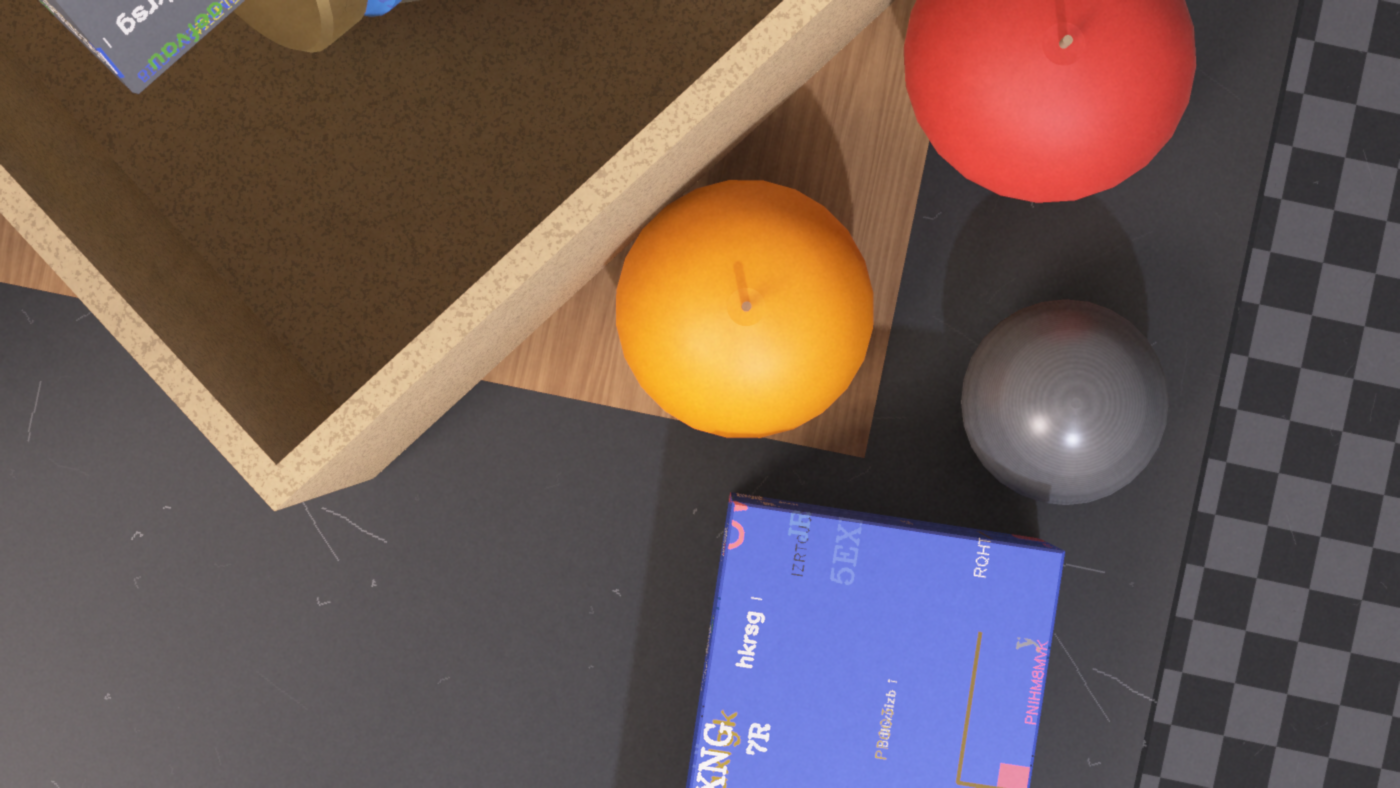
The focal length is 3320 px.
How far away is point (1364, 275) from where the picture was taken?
1599 mm

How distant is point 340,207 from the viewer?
0.941 m

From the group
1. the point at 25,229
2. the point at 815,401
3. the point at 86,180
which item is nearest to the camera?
the point at 25,229

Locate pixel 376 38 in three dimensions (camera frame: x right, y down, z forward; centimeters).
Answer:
(-9.2, -10.1, 94.1)

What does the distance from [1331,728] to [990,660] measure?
76.0cm

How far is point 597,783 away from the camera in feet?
3.105

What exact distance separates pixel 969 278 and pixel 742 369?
0.095 meters

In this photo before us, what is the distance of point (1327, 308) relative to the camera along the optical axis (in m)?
1.599

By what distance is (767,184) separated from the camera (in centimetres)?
90.3

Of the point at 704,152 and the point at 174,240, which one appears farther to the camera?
the point at 174,240

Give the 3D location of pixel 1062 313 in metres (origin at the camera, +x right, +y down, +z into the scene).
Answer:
(0.098, -0.022, 0.903)

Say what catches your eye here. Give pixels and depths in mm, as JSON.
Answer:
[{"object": "ball", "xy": [1065, 402], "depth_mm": 889}]

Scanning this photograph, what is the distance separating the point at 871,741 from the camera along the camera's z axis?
880 millimetres

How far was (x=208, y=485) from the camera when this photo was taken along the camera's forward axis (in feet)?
3.103

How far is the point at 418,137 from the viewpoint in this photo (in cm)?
94.1

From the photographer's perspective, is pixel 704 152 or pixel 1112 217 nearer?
pixel 704 152

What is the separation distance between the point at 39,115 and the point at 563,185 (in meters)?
0.153

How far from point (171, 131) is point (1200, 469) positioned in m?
0.307
